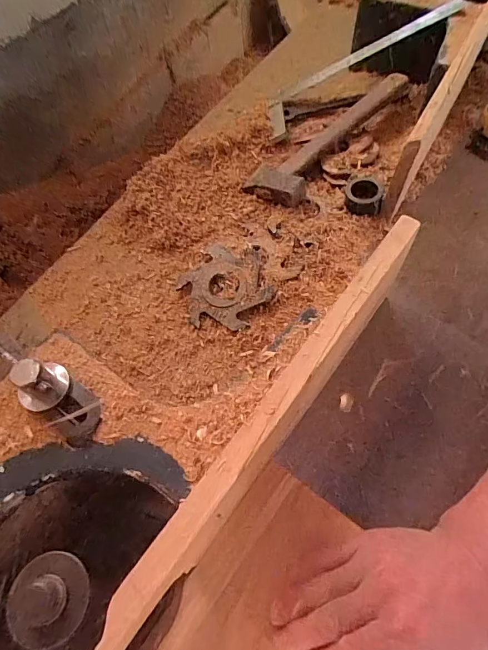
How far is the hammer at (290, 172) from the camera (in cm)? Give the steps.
Edge pixels: (247, 191), (408, 78)
Real span parallel to the image plane ≈ 28.5 cm
Span in pixels = √((408 - 247)² + (191 - 78)²) = 197 px
Focal length ≈ 390 px
Depth = focal length × real span / span in pixels = 390 × 28.5 / 197 = 56.4 cm
